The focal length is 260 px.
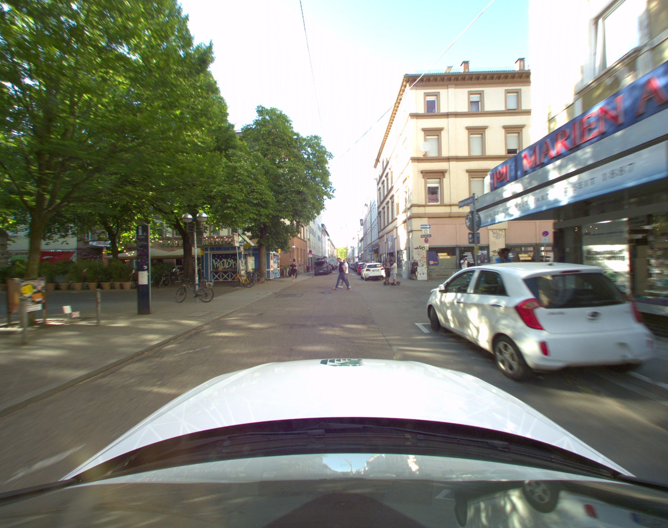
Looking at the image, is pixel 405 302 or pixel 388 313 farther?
pixel 405 302

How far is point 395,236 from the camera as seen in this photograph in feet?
87.2

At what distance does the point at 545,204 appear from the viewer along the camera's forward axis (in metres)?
5.09

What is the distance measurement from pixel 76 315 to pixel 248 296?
592 centimetres

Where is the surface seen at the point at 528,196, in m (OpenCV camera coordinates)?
(4.31, -1.48, 5.57)

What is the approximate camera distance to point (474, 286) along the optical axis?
4.24m

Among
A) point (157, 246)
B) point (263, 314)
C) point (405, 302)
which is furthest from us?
point (157, 246)

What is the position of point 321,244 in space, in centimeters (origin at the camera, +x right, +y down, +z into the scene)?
(-355, -545, 7202)

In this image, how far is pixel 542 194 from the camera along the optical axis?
5.16 metres

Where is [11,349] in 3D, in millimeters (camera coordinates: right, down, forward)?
(-5975, 1571, 4851)

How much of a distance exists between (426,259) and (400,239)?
4.85 m

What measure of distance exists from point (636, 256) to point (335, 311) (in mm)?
7313

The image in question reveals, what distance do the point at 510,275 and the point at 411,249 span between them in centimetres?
1817

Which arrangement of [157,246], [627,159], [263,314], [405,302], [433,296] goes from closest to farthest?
[627,159]
[433,296]
[263,314]
[405,302]
[157,246]

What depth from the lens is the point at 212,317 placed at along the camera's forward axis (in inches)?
302

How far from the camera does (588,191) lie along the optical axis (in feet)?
13.7

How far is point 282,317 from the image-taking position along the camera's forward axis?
7129mm

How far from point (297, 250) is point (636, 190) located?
31983mm

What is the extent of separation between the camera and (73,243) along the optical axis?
3408 cm

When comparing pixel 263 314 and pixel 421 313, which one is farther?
pixel 263 314

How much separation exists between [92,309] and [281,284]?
10157 millimetres

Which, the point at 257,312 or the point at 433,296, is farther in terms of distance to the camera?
the point at 257,312

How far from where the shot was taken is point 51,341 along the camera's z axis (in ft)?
17.6
